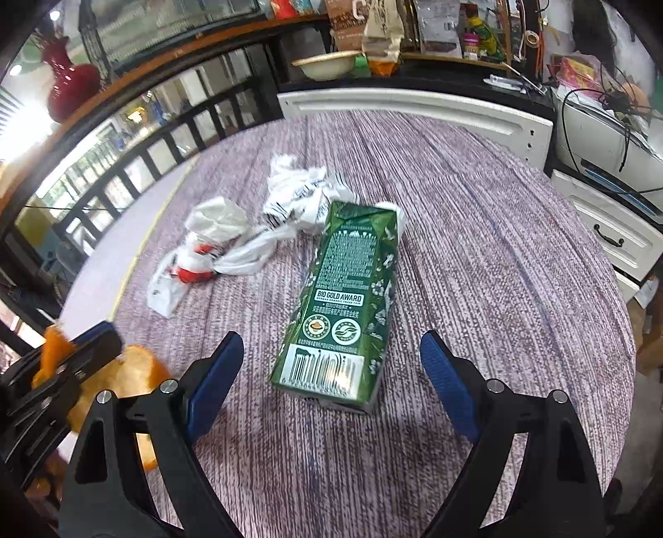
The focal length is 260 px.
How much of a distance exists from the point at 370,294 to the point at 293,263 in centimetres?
10.2

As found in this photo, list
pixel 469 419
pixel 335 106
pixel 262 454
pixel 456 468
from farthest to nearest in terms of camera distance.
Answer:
pixel 335 106 → pixel 262 454 → pixel 456 468 → pixel 469 419

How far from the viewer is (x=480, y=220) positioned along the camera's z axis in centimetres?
19.2

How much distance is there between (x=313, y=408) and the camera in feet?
0.433

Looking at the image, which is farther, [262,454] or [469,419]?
[262,454]

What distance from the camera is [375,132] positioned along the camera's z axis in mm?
334

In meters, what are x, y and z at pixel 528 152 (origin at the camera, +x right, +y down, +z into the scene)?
(0.416, -0.247, 0.380)

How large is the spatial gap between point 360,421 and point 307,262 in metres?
0.125

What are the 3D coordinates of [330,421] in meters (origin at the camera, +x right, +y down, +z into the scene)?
(-0.001, 0.087, 0.125)

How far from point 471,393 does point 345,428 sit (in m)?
0.082

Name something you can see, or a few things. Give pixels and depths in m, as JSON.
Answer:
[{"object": "green carton", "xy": [346, 298], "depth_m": 0.115}, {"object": "desk", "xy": [497, 257], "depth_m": 0.166}]

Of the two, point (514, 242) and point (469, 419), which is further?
point (514, 242)

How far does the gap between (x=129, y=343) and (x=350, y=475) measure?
0.765ft

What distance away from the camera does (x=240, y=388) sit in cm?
14.7

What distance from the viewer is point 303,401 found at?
13.5 centimetres

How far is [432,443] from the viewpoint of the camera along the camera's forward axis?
0.344ft

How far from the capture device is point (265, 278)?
0.201 metres

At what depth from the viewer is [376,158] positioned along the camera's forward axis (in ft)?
0.926
